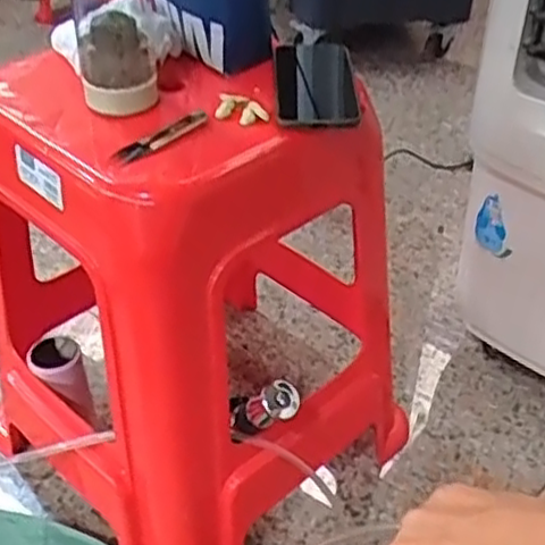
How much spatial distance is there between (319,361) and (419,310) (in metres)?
0.200

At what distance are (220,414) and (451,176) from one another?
939 mm

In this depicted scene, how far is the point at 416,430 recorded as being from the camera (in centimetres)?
104.4

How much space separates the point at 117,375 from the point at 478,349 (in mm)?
617

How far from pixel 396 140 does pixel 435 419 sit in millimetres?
720

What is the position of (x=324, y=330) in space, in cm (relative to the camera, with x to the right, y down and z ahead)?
(7.9, 9.0, 120.0)

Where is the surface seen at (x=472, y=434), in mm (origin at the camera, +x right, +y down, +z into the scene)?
(270, 218, 1043)

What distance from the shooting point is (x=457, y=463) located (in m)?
0.998

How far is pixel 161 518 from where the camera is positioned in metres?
0.798

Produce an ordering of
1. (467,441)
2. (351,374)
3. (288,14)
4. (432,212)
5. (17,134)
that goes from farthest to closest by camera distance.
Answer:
1. (288,14)
2. (432,212)
3. (467,441)
4. (351,374)
5. (17,134)

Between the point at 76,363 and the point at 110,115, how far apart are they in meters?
0.303

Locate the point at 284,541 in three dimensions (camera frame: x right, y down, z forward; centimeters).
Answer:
(1.4, 32.0, 92.5)

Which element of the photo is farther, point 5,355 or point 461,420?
point 461,420

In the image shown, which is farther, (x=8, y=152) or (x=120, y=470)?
(x=120, y=470)

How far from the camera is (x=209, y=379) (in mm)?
718

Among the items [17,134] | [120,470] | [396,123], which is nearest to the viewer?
[17,134]

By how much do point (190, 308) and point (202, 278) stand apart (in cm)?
2.8

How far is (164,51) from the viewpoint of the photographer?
2.577 ft

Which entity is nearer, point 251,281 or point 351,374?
point 351,374

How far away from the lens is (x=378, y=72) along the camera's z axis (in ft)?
5.998

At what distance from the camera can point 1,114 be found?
721 mm

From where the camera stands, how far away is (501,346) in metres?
1.075

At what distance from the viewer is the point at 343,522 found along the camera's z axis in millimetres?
946
